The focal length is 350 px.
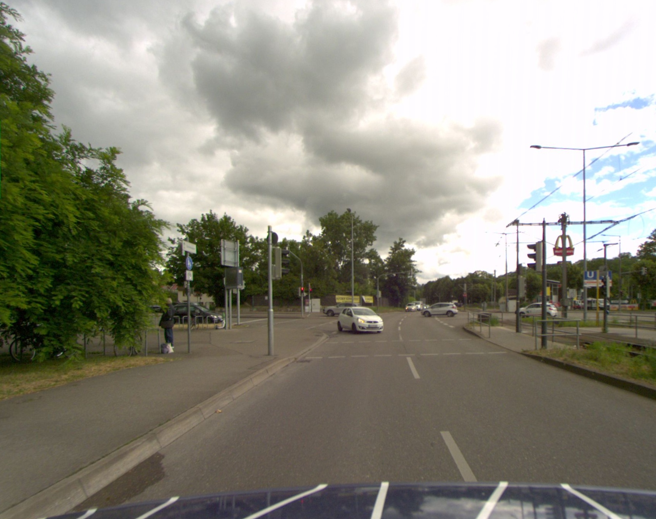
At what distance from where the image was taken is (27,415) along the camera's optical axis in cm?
544

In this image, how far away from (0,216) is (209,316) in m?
23.9

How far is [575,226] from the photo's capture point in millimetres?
23104

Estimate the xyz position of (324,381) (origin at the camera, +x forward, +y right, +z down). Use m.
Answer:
(7.71, -0.03, 2.73)

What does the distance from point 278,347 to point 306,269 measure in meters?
41.4

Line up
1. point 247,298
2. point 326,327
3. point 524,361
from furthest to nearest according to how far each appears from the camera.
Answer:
point 247,298
point 326,327
point 524,361

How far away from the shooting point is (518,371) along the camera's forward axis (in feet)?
25.2

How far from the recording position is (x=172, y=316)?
1319cm

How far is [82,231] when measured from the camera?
29.3 feet

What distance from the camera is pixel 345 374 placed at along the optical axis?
8396mm

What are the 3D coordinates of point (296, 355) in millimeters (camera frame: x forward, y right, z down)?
(11606, -968, 3205)

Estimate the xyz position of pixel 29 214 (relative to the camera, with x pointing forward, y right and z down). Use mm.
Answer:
(6599, -4616, -635)

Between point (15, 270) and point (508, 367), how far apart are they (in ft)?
34.0

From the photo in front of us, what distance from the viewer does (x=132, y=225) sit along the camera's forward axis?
9.88 meters

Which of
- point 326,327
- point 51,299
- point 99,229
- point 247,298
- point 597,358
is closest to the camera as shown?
point 597,358

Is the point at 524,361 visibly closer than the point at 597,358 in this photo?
No

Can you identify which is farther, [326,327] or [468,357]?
[326,327]

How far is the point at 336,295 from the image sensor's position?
171 ft

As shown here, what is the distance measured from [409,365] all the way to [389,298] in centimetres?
5703

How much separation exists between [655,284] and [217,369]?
6868cm

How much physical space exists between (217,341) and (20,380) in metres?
9.02

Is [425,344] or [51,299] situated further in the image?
[425,344]

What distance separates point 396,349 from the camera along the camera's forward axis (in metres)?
12.4
